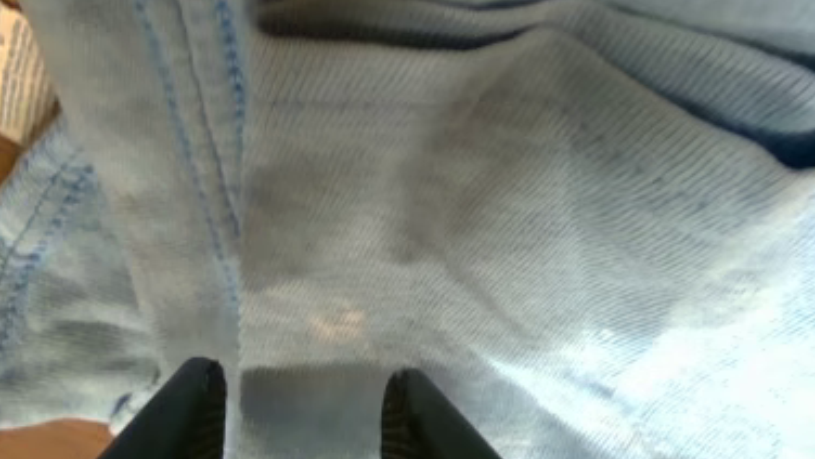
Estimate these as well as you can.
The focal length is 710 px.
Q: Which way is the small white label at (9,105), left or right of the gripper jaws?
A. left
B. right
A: A
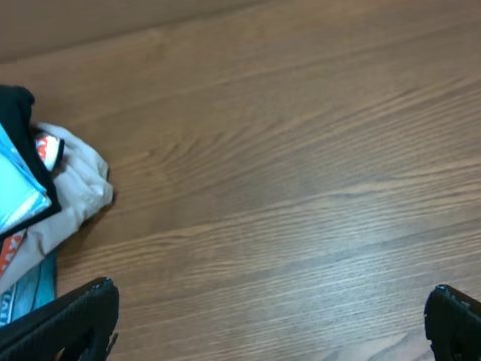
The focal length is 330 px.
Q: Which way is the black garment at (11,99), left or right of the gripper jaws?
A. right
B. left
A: B
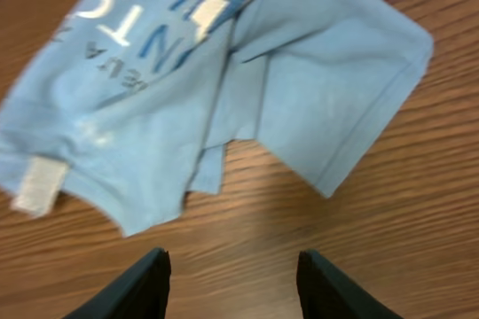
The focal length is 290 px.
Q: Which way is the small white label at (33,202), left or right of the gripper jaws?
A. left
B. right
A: A
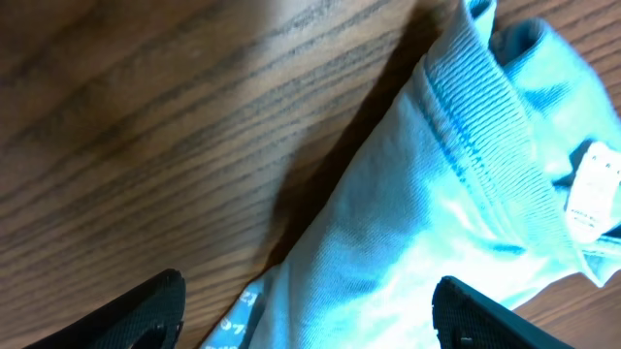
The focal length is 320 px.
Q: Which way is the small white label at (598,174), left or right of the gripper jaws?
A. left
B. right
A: B
